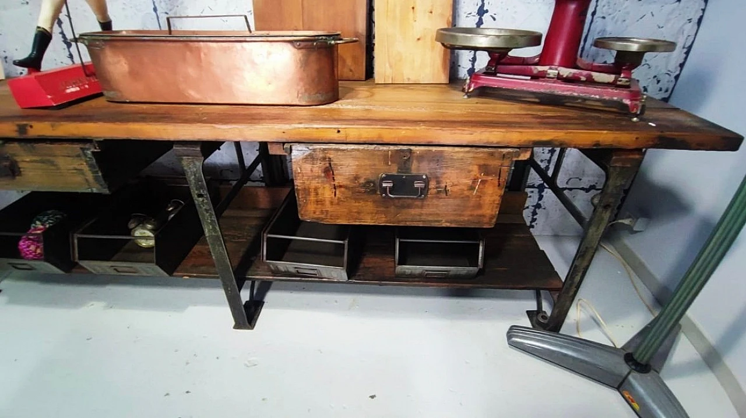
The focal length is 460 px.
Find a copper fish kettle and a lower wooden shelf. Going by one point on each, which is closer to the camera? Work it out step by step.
Copper fish kettle: pixel (216, 66), depth ≈ 115.3 cm
Lower wooden shelf: pixel (377, 250), depth ≈ 163.0 cm
Depths: 115.3 < 163.0
Answer: copper fish kettle
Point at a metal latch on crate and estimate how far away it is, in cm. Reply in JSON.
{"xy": [404, 186], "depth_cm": 113.9}
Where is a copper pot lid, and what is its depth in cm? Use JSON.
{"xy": [217, 36], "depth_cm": 112.3}
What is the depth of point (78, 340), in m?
1.502
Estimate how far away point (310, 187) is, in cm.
115.9
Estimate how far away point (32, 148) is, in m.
1.145
